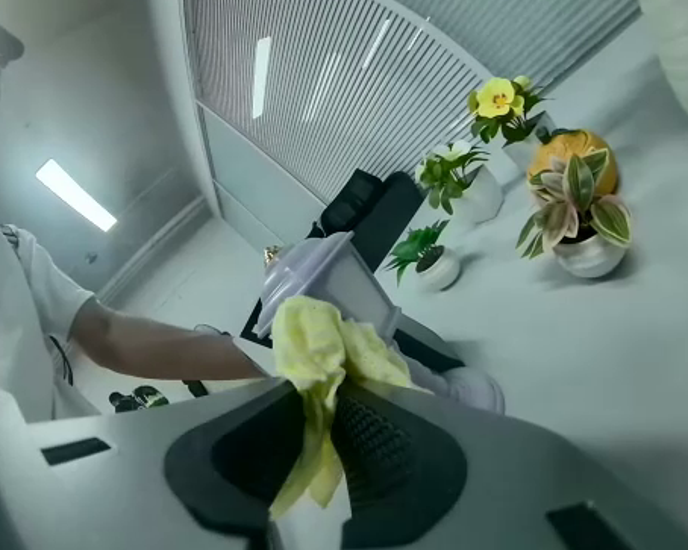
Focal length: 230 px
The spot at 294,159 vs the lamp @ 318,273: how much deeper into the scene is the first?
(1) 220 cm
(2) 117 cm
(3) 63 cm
2
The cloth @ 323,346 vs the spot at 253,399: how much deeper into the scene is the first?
3 cm
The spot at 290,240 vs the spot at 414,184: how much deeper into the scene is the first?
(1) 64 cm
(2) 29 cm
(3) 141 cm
3
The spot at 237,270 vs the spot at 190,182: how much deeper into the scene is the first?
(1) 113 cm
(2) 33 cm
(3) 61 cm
3
